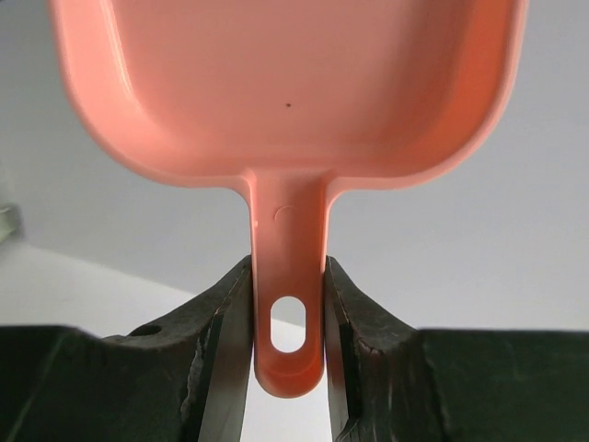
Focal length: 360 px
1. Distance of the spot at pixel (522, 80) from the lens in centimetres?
31.3
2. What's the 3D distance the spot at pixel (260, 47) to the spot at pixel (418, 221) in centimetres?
32.3
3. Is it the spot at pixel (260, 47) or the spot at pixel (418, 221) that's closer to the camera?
spot at pixel (260, 47)
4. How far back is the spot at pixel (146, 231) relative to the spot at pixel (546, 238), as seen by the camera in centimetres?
7.4
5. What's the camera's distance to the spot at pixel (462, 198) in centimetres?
38.7
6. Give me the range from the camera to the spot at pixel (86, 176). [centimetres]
43.2
